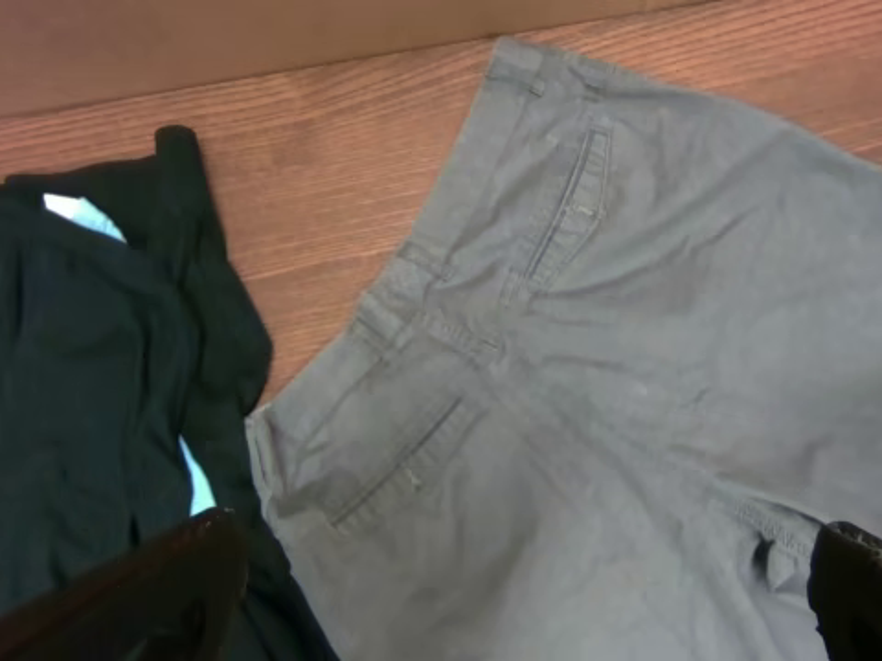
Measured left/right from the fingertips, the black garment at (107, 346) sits 28.8 cm to the left.
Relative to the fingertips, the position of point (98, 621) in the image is lower.
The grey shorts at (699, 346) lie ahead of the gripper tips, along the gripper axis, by 33.7 cm.
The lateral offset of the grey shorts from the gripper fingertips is 12.8 cm to the right.
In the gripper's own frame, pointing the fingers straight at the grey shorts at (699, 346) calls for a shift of 12.8 cm to the right and 13.9 cm down.
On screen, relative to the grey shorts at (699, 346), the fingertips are lower.
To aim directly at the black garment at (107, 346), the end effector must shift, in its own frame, down.
